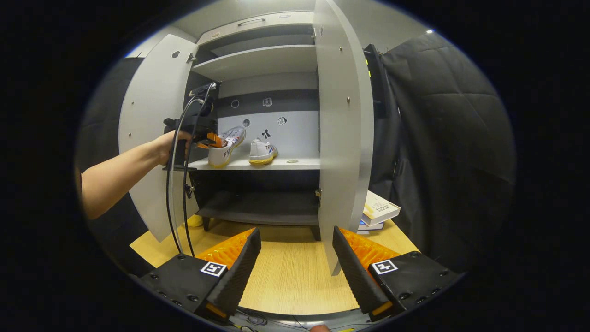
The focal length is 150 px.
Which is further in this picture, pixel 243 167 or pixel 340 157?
pixel 243 167

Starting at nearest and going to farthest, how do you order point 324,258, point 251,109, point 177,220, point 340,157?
point 340,157 → point 177,220 → point 324,258 → point 251,109

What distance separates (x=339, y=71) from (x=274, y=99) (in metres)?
0.450

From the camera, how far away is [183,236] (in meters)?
0.493

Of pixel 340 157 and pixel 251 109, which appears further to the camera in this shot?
pixel 251 109

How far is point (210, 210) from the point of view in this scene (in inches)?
20.15

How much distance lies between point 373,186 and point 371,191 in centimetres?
3.8

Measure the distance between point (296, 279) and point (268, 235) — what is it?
0.270 m

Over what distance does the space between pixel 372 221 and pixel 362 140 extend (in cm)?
51.7

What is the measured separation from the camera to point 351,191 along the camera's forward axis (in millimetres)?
167

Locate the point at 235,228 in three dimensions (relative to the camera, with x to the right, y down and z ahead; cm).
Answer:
(-29.6, 32.7, 62.1)

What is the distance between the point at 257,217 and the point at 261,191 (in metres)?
0.220

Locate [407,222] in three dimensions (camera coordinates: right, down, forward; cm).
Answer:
(77.9, 41.9, 74.1)

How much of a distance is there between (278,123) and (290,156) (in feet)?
0.591

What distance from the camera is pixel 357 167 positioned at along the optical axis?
5.81 inches

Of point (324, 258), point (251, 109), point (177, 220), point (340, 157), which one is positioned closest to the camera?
point (340, 157)

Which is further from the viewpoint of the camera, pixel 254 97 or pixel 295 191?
pixel 295 191

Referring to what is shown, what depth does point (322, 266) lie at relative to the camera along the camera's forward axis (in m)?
0.400

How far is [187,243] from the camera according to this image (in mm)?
454

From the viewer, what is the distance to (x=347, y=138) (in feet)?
0.577

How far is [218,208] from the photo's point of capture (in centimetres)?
54.1

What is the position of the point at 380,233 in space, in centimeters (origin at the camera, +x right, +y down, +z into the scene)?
(39.1, 33.8, 54.2)

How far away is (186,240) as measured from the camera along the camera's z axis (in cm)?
47.0
